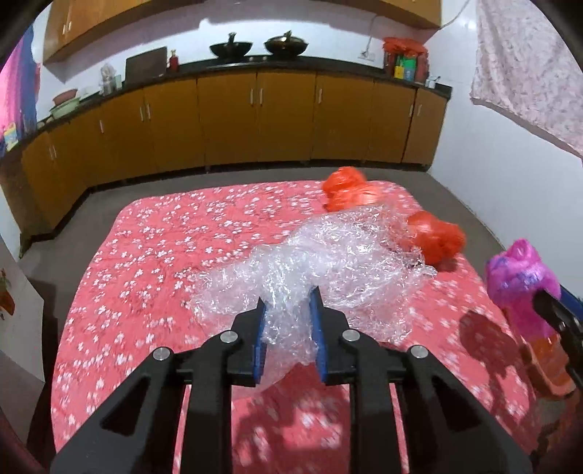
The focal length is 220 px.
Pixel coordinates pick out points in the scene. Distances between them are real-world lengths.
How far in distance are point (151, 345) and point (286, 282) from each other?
0.531ft

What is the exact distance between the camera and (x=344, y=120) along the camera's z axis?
1368 millimetres

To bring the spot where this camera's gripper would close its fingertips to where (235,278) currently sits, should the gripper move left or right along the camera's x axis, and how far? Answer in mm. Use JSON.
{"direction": "left", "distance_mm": 29}

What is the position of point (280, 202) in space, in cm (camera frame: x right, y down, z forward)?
(-1.8, -5.4, 34.3)

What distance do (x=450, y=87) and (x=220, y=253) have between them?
2.078 metres

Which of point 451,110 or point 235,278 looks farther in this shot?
point 451,110

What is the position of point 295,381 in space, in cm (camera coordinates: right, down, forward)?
(0.3, 11.5, 15.4)

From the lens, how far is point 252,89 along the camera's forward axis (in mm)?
1144

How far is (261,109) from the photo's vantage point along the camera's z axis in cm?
124.7

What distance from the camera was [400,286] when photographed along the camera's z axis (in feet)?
0.397

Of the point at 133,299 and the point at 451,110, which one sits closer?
the point at 133,299

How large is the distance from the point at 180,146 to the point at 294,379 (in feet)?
5.073

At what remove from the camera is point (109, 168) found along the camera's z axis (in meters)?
1.224

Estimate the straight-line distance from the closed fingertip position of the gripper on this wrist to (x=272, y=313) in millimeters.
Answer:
32

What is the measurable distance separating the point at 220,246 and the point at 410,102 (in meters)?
1.738

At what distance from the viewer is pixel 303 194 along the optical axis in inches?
14.28

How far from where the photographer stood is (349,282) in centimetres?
11.5

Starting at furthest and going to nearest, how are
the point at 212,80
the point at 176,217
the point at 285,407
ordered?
the point at 212,80, the point at 176,217, the point at 285,407

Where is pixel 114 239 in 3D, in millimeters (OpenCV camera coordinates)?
(-274, 2, 268)

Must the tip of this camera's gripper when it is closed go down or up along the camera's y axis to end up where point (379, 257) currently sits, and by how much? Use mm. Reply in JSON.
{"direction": "up", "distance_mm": 23}

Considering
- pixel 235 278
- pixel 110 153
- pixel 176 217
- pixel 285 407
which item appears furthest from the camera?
pixel 110 153

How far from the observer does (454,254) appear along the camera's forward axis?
0.231 meters

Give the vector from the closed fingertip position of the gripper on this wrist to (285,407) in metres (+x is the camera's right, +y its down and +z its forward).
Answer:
(-0.005, 0.095, 0.006)

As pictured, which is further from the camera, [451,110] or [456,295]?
[451,110]

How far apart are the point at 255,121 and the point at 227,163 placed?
1.158ft

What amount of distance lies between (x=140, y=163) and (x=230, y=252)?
1.548 metres

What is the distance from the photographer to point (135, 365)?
144mm
